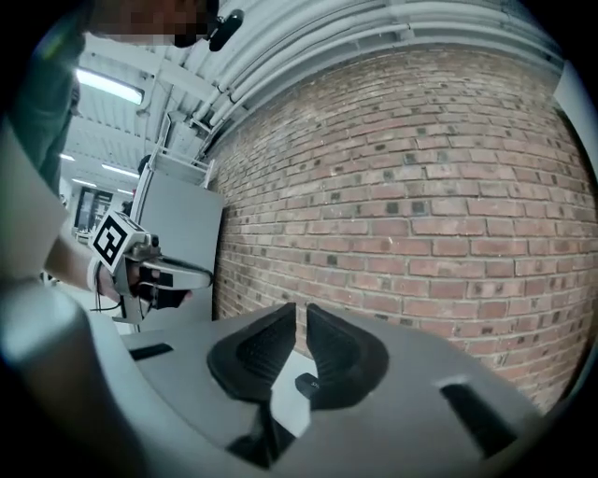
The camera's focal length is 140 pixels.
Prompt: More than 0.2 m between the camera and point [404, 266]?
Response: Yes.

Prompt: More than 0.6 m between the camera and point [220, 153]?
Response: Yes.

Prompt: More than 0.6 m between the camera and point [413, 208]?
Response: No.

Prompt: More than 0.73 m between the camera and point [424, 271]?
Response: No.

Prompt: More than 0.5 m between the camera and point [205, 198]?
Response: Yes.

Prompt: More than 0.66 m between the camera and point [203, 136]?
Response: Yes.

